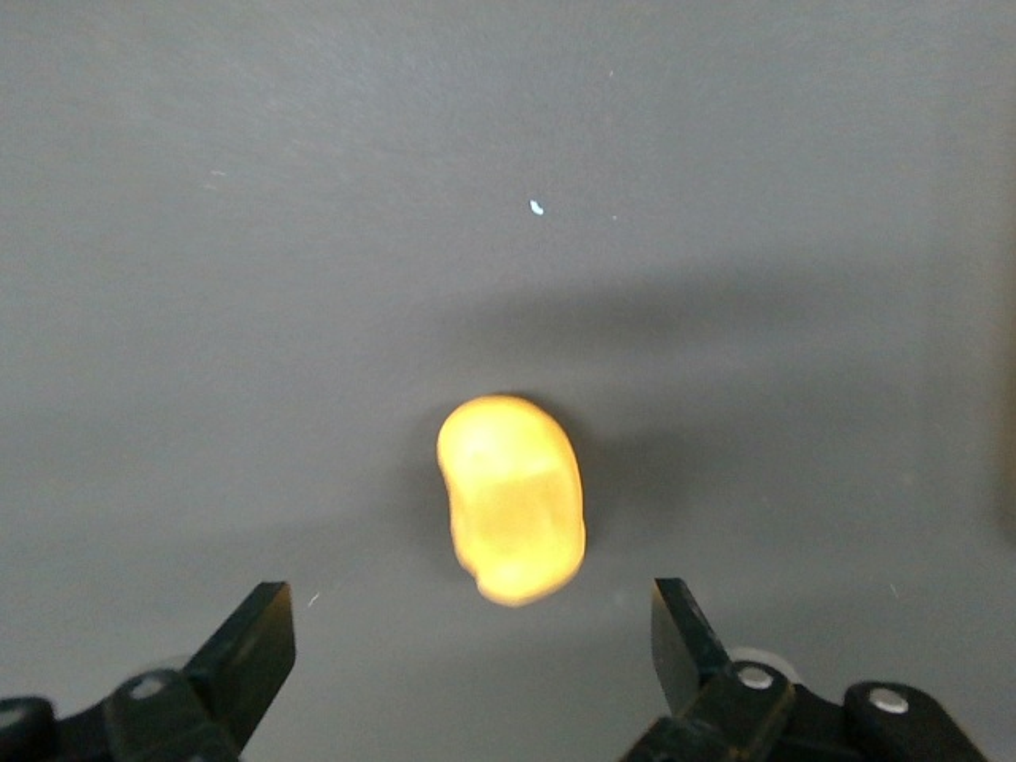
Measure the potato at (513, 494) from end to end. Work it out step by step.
Actual size ≈ 9.4 cm
Edge pixels: (495, 395), (534, 601)
Size in the image = √((534 − 495)² + (601 − 395)²) = 210 px
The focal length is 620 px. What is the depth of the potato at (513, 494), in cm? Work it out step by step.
Distance = focal length × actual size / size in the image = 620 × 9.4 / 210 = 27.8 cm
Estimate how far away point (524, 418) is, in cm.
26.7
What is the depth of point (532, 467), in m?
0.258
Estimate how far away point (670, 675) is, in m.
0.134
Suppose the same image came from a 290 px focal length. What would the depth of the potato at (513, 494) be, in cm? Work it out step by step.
Distance = focal length × actual size / size in the image = 290 × 9.4 / 210 = 13.0 cm
